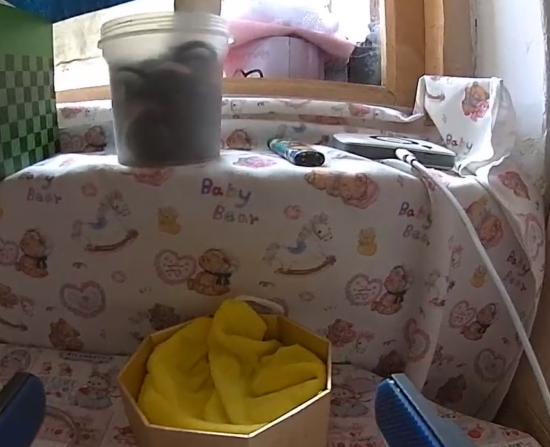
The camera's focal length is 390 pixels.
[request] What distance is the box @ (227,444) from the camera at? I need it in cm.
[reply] 15.1cm
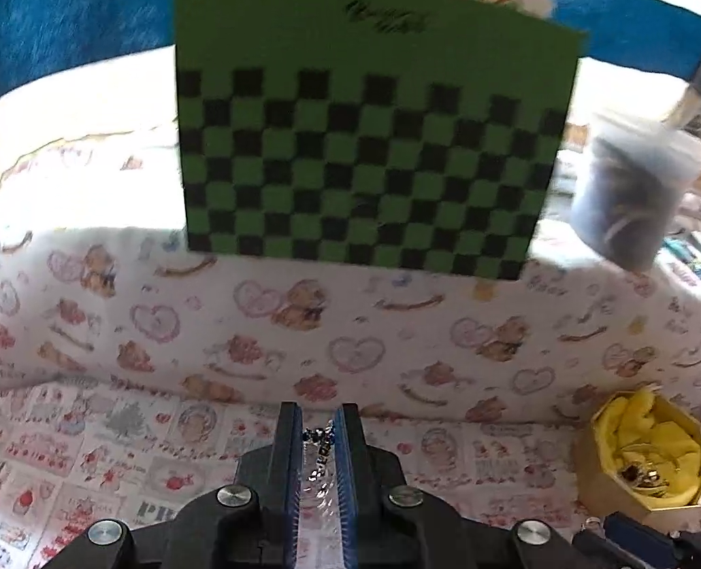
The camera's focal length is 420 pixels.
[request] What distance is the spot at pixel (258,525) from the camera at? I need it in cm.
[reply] 6.9cm
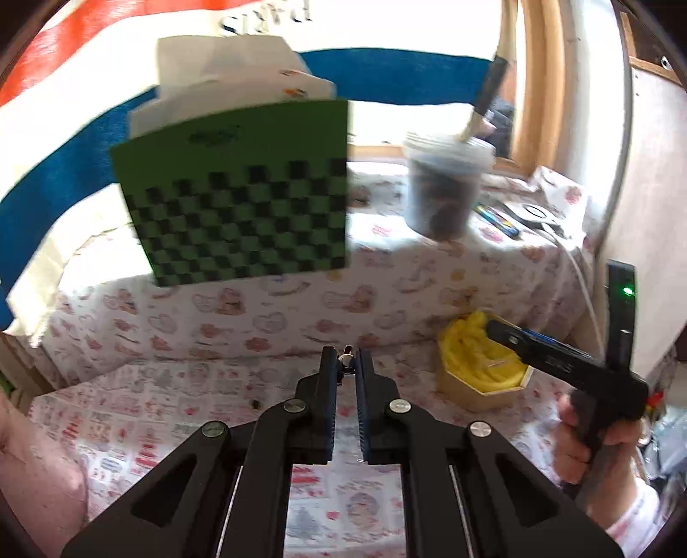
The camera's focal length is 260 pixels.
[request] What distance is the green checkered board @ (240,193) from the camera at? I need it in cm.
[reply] 15.8cm
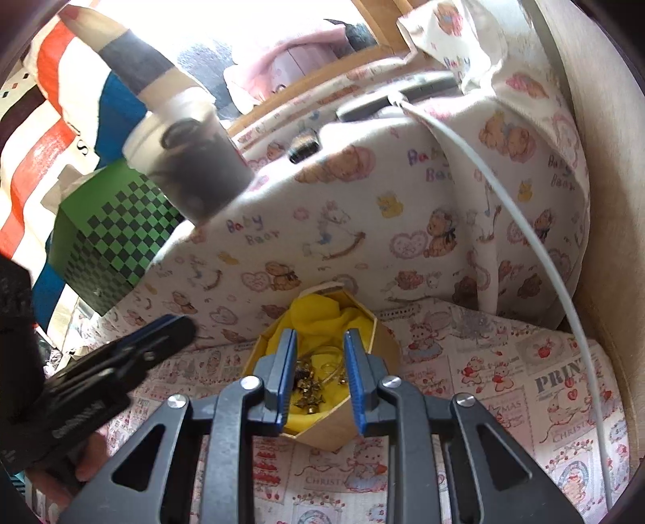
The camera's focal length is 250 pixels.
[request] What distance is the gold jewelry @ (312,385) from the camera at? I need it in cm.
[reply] 17.0cm
